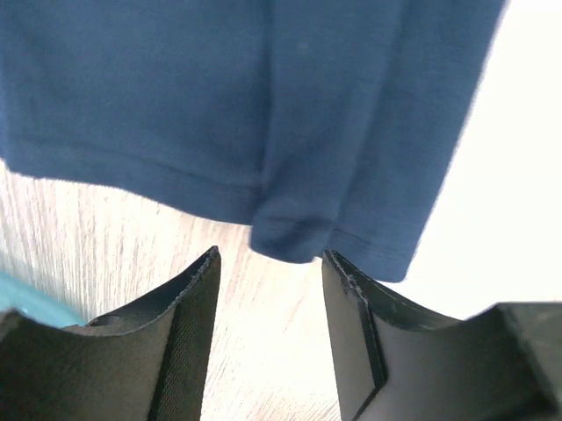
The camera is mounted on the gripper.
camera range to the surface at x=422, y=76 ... 148mm.
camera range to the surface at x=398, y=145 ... 164mm.
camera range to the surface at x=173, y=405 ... 78mm.
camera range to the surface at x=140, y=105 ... 188mm.
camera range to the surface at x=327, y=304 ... 133mm.
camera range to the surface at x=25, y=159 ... 228mm.
